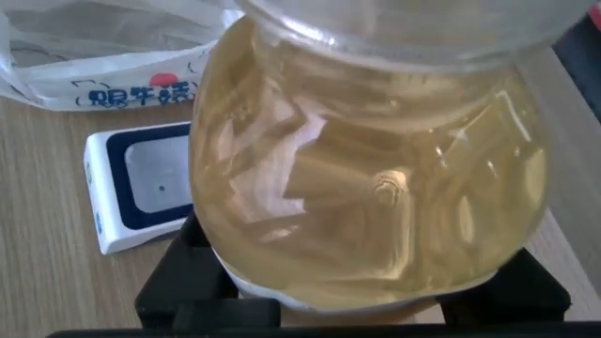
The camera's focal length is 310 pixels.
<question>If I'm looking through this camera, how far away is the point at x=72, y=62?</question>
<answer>about 0.255 m</answer>
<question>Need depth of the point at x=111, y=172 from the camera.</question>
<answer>about 0.251 m</answer>
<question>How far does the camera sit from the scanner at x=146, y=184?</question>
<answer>about 0.261 m</answer>
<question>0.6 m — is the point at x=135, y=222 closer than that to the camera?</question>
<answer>yes</answer>
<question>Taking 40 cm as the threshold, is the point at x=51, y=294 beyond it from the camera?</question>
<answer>no</answer>
